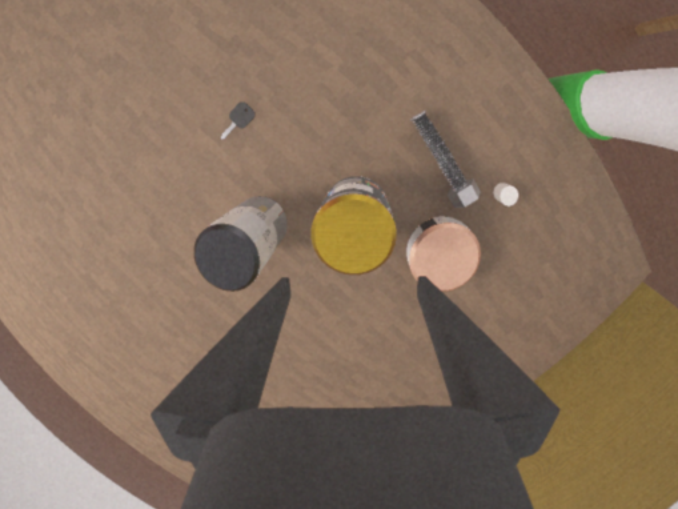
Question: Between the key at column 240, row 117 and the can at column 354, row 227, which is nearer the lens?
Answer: the can

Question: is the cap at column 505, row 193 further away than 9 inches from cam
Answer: yes

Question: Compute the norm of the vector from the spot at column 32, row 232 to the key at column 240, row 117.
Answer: 18.9 inches

